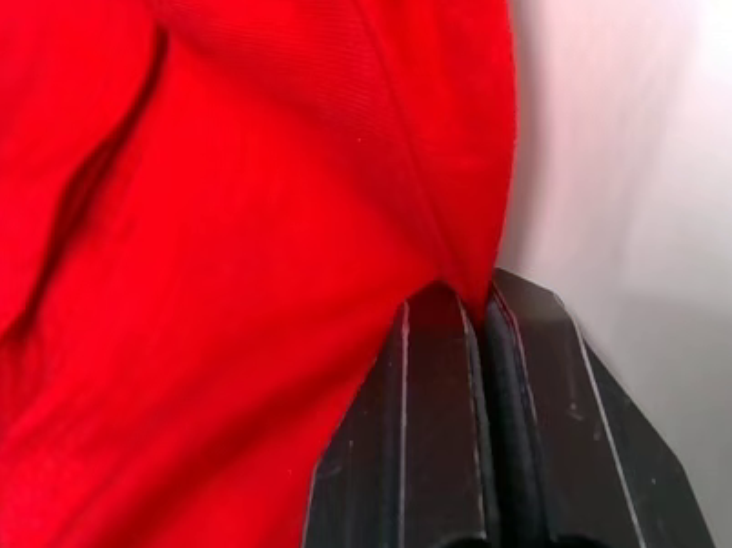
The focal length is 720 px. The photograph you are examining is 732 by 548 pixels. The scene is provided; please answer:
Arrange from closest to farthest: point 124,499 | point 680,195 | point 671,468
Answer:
point 671,468, point 680,195, point 124,499

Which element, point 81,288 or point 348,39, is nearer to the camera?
point 348,39

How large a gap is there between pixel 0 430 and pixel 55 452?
0.094 ft

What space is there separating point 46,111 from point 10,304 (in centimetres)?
4.0

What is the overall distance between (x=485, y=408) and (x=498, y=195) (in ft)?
0.101

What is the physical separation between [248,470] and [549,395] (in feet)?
0.207

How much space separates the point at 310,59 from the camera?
96 mm

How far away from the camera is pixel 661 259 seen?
3.36 inches

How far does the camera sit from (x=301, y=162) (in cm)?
11.1

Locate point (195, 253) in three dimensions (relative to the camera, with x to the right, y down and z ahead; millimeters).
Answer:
(-29, -4, 125)

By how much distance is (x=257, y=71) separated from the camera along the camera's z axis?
10.7 centimetres

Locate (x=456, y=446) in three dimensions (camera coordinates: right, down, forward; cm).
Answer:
(0.8, 1.5, 6.2)

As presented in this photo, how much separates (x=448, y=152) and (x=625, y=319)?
3.1cm

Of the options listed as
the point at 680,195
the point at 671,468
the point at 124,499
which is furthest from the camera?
the point at 124,499

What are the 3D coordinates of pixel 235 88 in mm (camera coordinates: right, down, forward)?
(-22, -31, 121)

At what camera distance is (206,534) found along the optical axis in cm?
11.9

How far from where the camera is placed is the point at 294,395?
0.109 metres

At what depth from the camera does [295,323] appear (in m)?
0.109

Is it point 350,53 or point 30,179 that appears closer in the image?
point 350,53

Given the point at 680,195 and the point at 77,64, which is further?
the point at 77,64

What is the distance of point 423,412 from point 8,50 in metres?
0.139

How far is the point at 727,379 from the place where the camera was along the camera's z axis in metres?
0.080

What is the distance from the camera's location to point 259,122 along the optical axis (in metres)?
0.118
